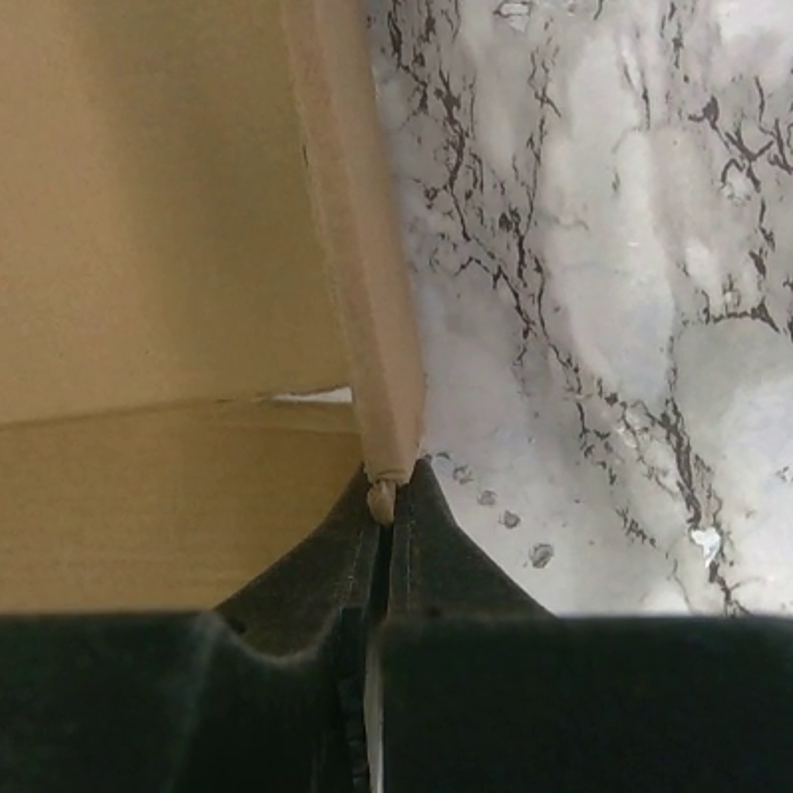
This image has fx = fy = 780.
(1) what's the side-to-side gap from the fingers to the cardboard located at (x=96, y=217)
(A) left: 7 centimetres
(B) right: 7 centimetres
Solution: (A) left: 7 centimetres
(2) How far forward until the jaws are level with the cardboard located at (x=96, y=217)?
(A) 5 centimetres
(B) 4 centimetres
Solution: (A) 5 centimetres
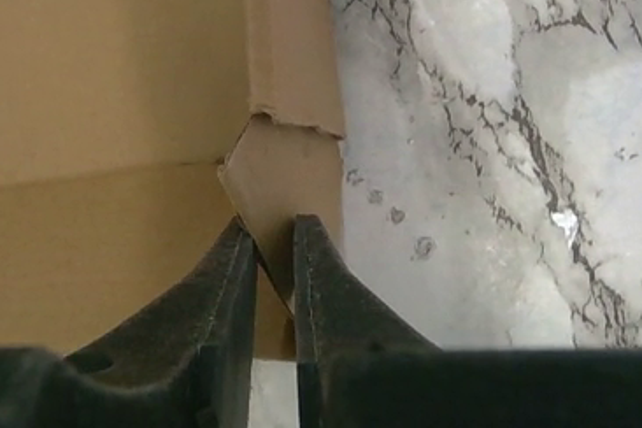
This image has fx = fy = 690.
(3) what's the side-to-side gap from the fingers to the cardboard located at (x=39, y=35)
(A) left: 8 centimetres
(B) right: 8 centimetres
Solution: (A) left: 8 centimetres
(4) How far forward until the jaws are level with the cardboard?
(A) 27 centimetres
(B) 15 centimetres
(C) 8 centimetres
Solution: (C) 8 centimetres
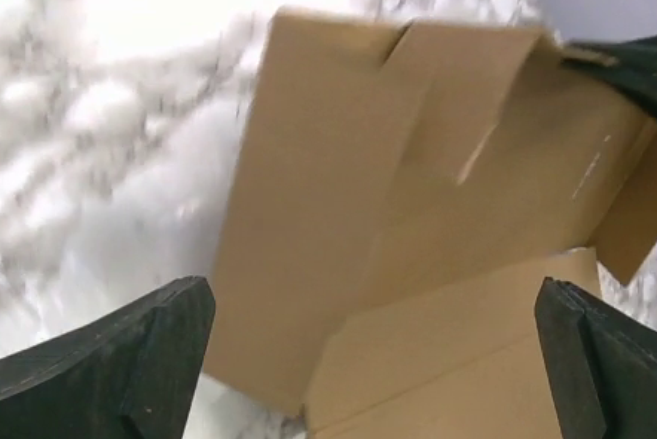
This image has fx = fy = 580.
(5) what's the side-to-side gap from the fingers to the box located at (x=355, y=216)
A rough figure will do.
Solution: left: 1 centimetre
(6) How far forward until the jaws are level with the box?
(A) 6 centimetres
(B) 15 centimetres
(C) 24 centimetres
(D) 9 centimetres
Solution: (A) 6 centimetres
